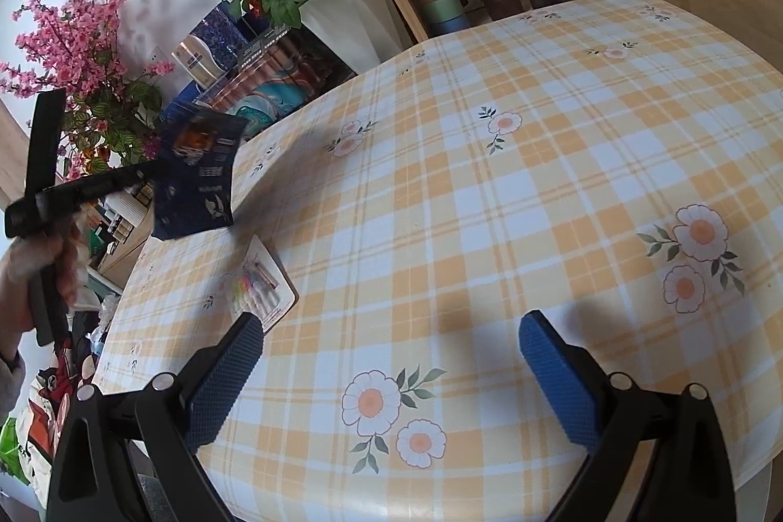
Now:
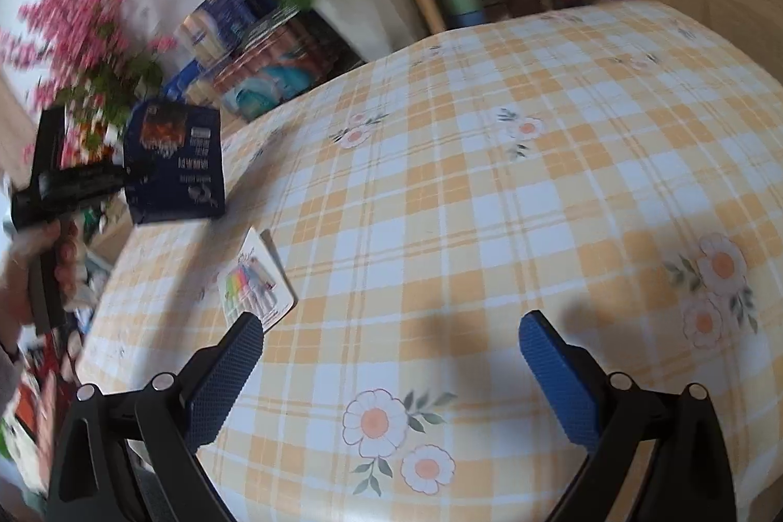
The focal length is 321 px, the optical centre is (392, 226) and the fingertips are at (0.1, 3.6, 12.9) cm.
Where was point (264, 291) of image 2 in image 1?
[268, 292]
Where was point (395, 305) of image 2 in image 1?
[386, 292]
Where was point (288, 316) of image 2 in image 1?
[290, 313]
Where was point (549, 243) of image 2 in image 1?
[526, 226]
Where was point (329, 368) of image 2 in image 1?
[328, 356]
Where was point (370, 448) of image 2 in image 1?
[367, 427]
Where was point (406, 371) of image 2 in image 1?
[398, 351]
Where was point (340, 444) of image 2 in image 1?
[340, 425]
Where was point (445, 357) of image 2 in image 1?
[433, 335]
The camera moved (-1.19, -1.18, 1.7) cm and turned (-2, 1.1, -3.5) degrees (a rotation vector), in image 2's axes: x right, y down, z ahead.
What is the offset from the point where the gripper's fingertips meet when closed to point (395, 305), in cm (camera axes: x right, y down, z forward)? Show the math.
In image 1: (386, 292)
Lens distortion: small
Without the rotation = (386, 292) rotated by (2, -1.1, 3.5) degrees = (376, 280)
Disparity in y = 280 - 305 = -25 px
Pixels from centre = 280 - 226 = 54 px
Depth = (focal length · move down - pixels from centre · move ahead) / disparity = (321 · (-1.18) - 54 · 1.7) / (-25) = (-378.78 - 91.8) / (-25) = -470.58 / (-25) = 18.8 cm
Right of the camera = (x - centre x) · depth / focal length = (395 - 392) · 18.8 / 321 = 0.2 cm
Down from the camera = (y - centre y) · depth / focal length = (305 - 226) · 18.8 / 321 = 4.6 cm
Offset = (right, down, depth) - fingertips = (0.2, 4.6, 18.8) - (0.1, 3.6, 12.9) = (0.1, 1.0, 5.9) cm
Between the fingers? no
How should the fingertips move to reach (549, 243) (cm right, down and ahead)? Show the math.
In image 1: (526, 226)
Lens distortion: too large to triangulate
Depth by eye ≈ 16.5 cm
Right of the camera ≈ 8.9 cm
Down from the camera ≈ 1.0 cm
Offset = (right, down, depth) - fingertips = (8.9, 1.0, 16.5) - (0.1, 3.6, 12.9) = (8.8, -2.6, 3.6) cm
Between the fingers? no
